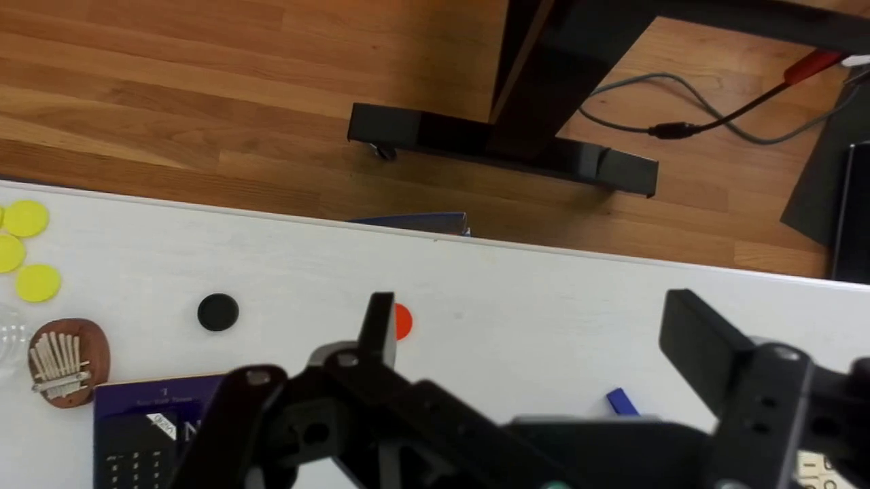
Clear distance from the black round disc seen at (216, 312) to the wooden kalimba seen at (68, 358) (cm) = 7
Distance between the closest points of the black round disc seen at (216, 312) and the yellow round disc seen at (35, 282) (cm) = 12
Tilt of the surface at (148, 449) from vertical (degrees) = 85
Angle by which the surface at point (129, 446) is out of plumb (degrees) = 88
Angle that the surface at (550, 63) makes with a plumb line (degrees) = 3
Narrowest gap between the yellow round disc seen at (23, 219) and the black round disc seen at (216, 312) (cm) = 15
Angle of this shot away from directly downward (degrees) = 10
